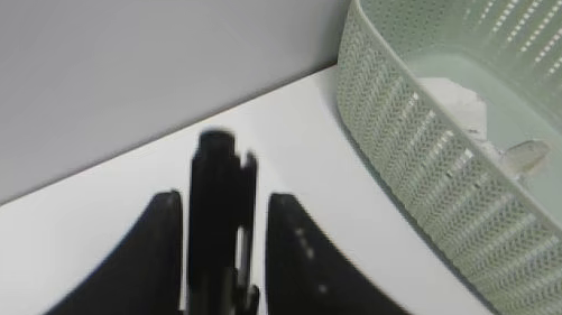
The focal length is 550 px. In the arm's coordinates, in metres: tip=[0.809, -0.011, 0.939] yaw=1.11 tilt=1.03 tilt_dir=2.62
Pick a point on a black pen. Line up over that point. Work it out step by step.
Black pen: at (217, 229)
Where the gripper would land: (221, 229)
Gap right in the image ≈ -0.002 m
Gap up in the image ≈ -0.004 m
Image right, in the arm's axes = (cos(yaw), sin(yaw)) = (cos(1.11), sin(1.11)) = (0.445, 0.896)
Image up, in the arm's axes = (-sin(yaw), cos(yaw)) = (-0.896, 0.445)
Move = gap right × image right + gap up × image up = -0.002 × (0.445, 0.896) + (-0.004) × (-0.896, 0.445) = (0.003, -0.004) m
Target = tip + move = (0.809, -0.011) + (0.003, -0.004) = (0.812, -0.015) m
Length of the move = √(0.003² + (-0.004)²) = 0.005 m
Lined up before the move (within 0.02 m)? 0.005 < 0.02, so yes
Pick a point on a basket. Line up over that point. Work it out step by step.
Basket: at (435, 161)
Where the gripper would land: (221, 229)
Gap right in the image ≈ 0.107 m
Gap up in the image ≈ 0.077 m
Image right, in the arm's axes = (cos(yaw), sin(yaw)) = (cos(1.11), sin(1.11)) = (0.445, 0.896)
Image up, in the arm's axes = (-sin(yaw), cos(yaw)) = (-0.896, 0.445)
Move = gap right × image right + gap up × image up = 0.107 × (0.445, 0.896) + 0.077 × (-0.896, 0.445) = (-0.021, 0.130) m
Target = tip + move = (0.809, -0.011) + (-0.021, 0.130) = (0.788, 0.119) m
Length of the move = √((-0.021)² + 0.130²) = 0.132 m
Lined up before the move (within 0.02 m)? 0.132 ≥ 0.02, so no
